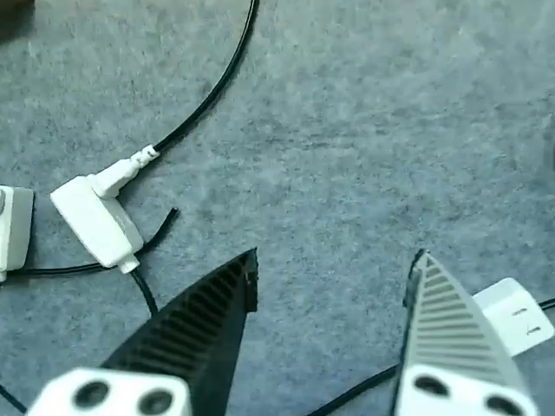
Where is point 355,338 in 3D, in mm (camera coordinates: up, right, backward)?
(-74, 44, -222)

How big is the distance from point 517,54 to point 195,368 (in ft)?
0.670

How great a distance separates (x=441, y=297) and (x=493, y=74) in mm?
144

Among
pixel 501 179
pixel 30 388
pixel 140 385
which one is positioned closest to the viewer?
pixel 140 385

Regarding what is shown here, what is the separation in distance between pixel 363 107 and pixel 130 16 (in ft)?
0.449

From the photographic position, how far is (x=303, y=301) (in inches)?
8.74

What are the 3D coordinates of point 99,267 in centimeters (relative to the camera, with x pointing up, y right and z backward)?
(-3.5, -10.5, -23.2)

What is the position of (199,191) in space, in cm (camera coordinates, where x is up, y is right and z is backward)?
(0.9, -4.4, -22.1)

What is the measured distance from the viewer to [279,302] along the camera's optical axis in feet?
0.735

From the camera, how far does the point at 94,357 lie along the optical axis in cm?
24.7

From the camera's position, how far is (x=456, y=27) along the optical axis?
0.636ft

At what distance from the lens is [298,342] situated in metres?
0.226

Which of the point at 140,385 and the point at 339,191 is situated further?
the point at 339,191

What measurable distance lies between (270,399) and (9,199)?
0.617ft

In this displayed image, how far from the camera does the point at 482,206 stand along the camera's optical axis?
20.2 centimetres

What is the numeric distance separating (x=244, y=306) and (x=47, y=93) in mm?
191

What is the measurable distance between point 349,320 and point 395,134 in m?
0.104

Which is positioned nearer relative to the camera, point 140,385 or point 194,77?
point 140,385

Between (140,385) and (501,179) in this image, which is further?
(501,179)

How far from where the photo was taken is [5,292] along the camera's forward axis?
247 mm

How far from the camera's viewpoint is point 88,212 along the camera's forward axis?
0.658 ft

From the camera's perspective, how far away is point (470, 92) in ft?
0.643

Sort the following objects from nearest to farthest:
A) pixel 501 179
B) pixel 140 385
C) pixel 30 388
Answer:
pixel 140 385 → pixel 501 179 → pixel 30 388
